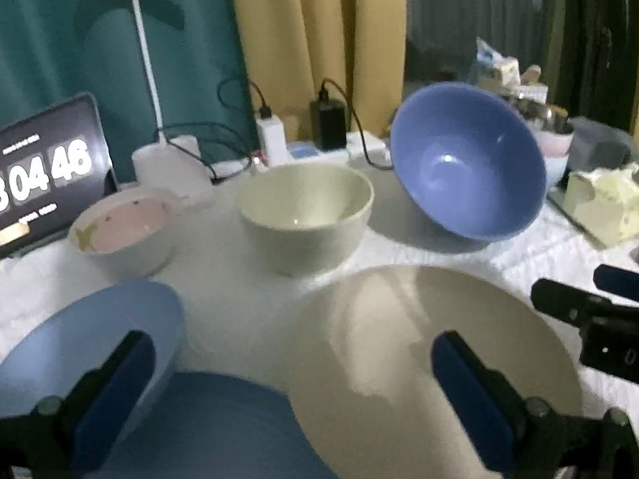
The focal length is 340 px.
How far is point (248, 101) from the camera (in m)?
0.491
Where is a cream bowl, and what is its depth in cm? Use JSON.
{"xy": [307, 216], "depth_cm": 35.1}
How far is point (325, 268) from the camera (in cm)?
28.7
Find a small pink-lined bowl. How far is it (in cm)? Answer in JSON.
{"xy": [126, 231], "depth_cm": 35.0}
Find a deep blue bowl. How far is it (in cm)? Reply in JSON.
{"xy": [469, 162], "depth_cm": 33.7}
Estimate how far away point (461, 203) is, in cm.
33.0
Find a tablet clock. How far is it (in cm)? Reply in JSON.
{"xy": [28, 179], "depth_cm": 34.9}
